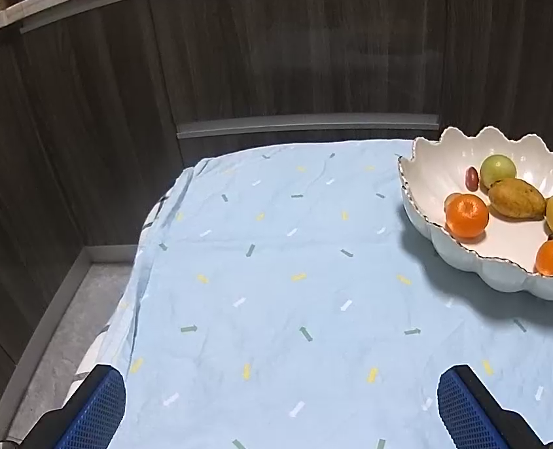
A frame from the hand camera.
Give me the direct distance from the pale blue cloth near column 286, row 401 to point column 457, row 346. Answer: 14.8cm.
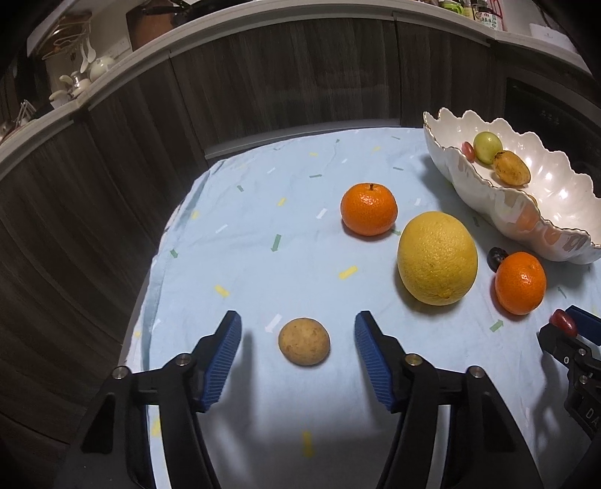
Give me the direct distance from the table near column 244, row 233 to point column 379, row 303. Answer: 13.0cm.
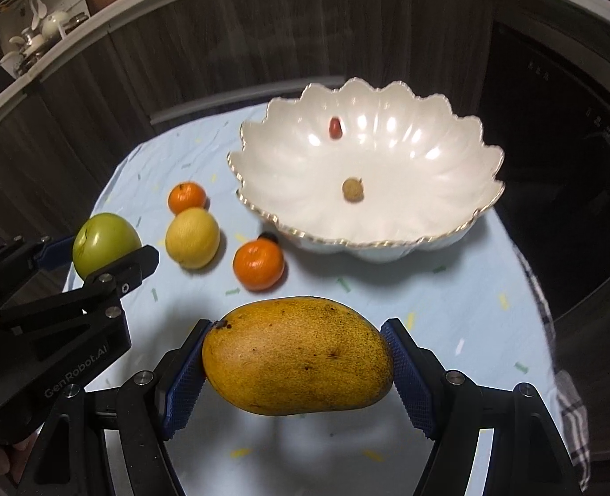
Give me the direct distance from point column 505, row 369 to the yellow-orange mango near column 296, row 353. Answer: 20.1cm.
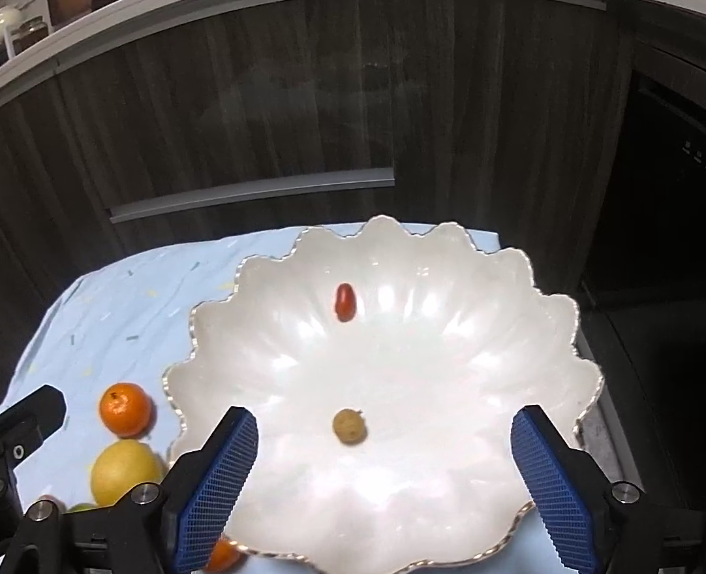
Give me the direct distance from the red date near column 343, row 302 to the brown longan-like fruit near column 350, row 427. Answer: 12.2cm.
